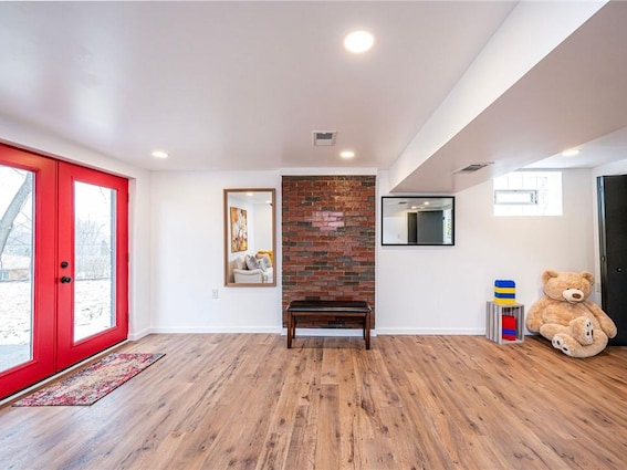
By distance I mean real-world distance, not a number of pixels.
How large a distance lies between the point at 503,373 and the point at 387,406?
138 centimetres

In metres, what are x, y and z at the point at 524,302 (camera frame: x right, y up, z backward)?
(2.86, -0.91, -3.93)

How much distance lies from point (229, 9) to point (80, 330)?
11.7 feet

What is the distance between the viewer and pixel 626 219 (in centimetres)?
351

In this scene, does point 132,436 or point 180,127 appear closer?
point 132,436

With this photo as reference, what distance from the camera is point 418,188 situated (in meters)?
3.71

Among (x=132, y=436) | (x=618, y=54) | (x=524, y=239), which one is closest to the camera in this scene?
(x=618, y=54)

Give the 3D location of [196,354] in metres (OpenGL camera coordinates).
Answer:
(-1.34, -1.37, -3.53)

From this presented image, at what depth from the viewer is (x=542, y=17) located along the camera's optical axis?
1022mm

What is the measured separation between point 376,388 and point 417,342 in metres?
1.39

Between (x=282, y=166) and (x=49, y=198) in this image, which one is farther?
(x=282, y=166)

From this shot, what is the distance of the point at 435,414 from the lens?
7.21ft

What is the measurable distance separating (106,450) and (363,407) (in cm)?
172

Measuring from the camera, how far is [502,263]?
13.0 ft

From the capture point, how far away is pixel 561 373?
281cm

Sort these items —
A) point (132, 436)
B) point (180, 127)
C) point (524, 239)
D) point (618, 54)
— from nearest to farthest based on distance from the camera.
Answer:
1. point (618, 54)
2. point (132, 436)
3. point (180, 127)
4. point (524, 239)

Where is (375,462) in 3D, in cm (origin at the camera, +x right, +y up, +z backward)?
(36, -133, -173)

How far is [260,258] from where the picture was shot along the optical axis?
4354mm

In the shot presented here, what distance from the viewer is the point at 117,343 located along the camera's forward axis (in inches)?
153

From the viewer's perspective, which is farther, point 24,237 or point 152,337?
point 152,337

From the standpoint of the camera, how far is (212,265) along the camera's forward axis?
4.35 m

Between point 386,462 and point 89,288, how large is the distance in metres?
3.47

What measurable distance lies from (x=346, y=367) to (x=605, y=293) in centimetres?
340
